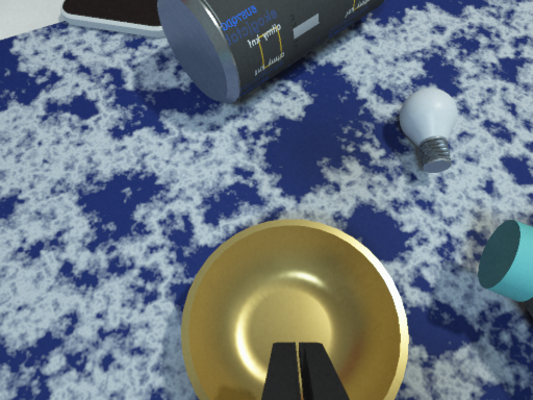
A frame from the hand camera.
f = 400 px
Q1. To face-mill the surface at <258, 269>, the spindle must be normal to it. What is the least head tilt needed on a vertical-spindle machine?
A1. about 43 deg

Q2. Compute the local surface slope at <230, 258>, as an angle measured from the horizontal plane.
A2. about 62 deg

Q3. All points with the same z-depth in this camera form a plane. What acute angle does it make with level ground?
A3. about 25 deg

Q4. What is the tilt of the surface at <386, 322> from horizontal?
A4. about 61 deg

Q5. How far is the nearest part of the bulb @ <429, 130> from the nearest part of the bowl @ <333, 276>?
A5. about 6.0 centimetres

